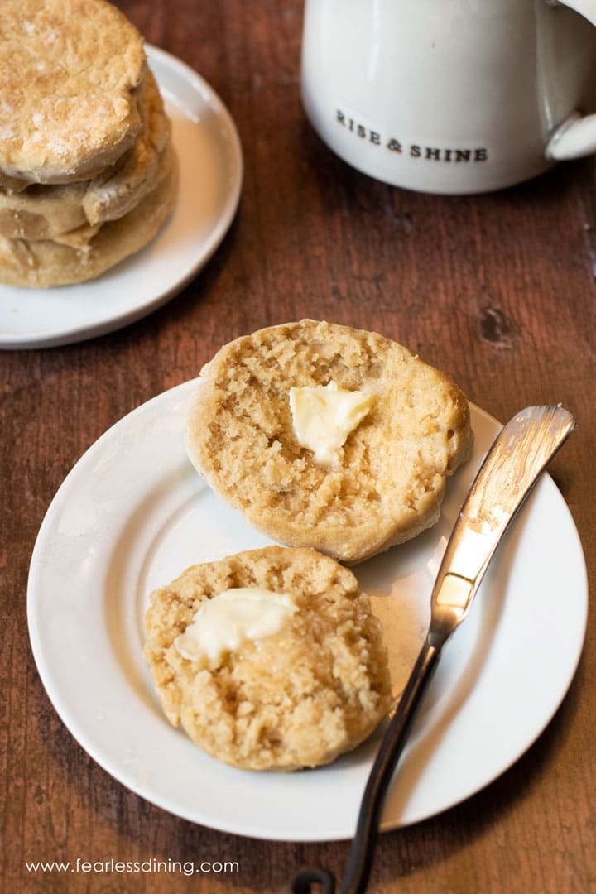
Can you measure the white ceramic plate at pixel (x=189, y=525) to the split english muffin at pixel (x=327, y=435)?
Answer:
They're about 5.3cm apart.
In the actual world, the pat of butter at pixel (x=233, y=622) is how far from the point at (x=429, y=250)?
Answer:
I'd say 20.3cm.
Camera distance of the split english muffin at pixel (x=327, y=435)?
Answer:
Approximately 44.8cm.
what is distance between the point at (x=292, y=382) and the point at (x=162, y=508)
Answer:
The distance is about 6.0cm.
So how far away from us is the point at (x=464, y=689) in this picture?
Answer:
The point at (x=464, y=689) sits about 41.1cm away.
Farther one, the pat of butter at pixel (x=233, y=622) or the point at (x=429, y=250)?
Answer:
The point at (x=429, y=250) is more distant.
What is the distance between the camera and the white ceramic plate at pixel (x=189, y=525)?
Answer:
Around 44.9cm.
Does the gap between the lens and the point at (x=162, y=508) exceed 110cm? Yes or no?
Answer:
no
